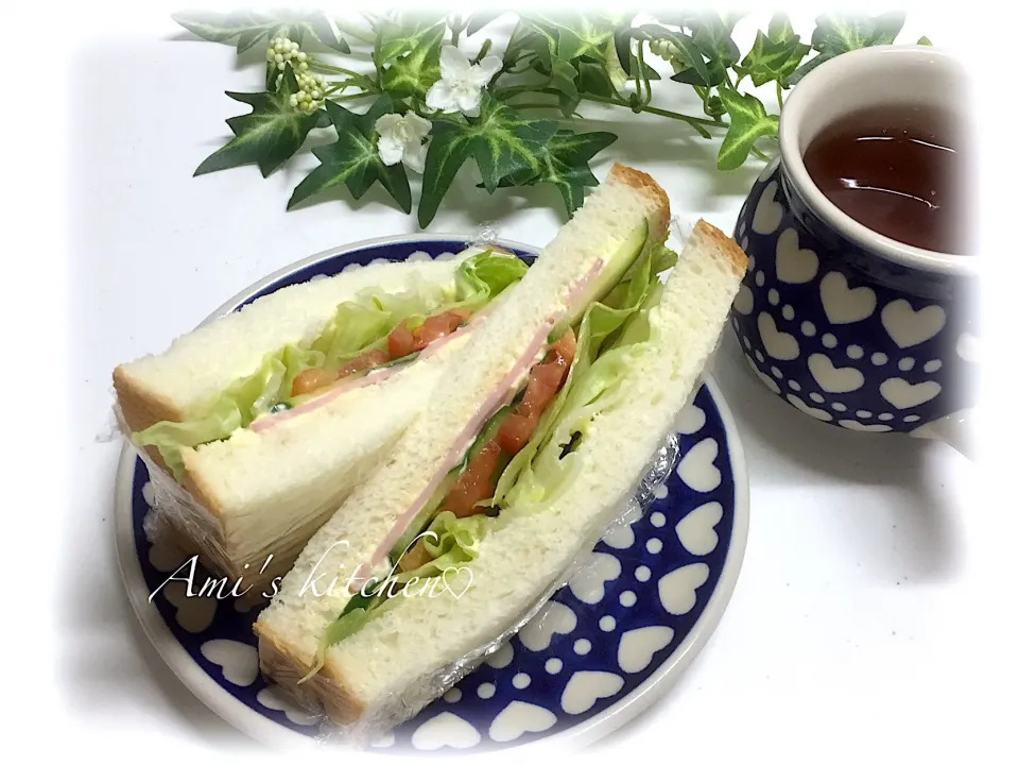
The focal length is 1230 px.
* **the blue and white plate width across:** 149 mm
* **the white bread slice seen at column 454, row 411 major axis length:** 152 mm
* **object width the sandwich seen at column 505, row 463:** 52 mm
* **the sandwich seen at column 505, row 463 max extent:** 151 mm
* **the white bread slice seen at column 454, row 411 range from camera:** 302 mm
